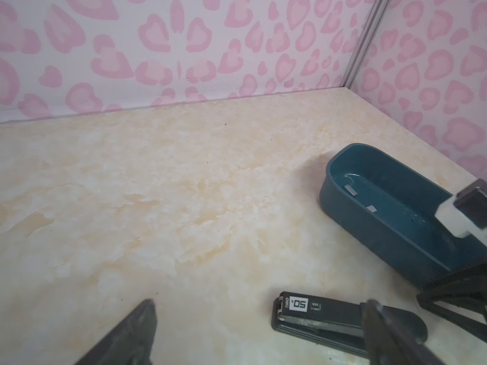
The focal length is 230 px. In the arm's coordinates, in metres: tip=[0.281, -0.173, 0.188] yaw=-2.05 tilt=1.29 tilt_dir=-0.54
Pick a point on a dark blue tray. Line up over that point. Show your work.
Dark blue tray: at (378, 198)
Going straight down, the gripper lands: below the picture
Gap right in the picture ≈ 0.273 m
Gap up in the picture ≈ 0.262 m
Picture right, in the arm's axes = (cos(yaw), sin(yaw)) = (cos(-2.05), sin(-2.05)) = (-0.461, -0.887)
Picture up, in the arm's axes = (-sin(yaw), cos(yaw)) = (0.887, -0.461)
Move = gap right * picture right + gap up * picture up = 0.273 * (-0.461, -0.887) + 0.262 * (0.887, -0.461) = (0.107, -0.363) m
New position = tip + move = (0.281, -0.173) + (0.107, -0.363) = (0.388, -0.536) m
Length of the move = sqrt(0.107^2 + (-0.363)^2) = 0.378 m
Lined up before the move (within 0.02 m)? 0.378 >= 0.02, so no
